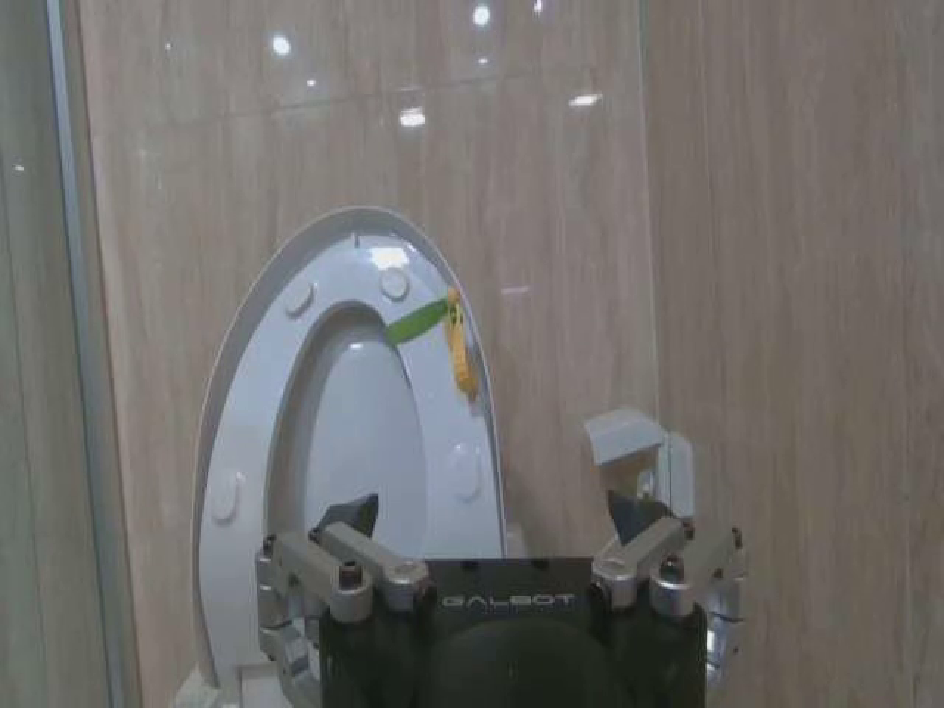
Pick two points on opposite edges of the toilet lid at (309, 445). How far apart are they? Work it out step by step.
True span ≈ 38.4 cm
Edge pixels: (196, 458), (493, 425)
Apparent span = √((493 - 196)² + (458 - 425)²) = 299 px
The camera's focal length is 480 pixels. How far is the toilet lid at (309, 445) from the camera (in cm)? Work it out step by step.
Distance from the camera = focal length · true span / apparent span = 480 · 38.4 / 299 = 61.6 cm
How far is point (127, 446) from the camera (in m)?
0.93
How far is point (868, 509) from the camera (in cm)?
38.6
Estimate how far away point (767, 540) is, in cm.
53.8
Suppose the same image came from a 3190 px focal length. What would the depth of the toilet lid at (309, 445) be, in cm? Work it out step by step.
Distance from the camera = focal length · true span / apparent span = 3190 · 38.4 / 299 = 409.7 cm
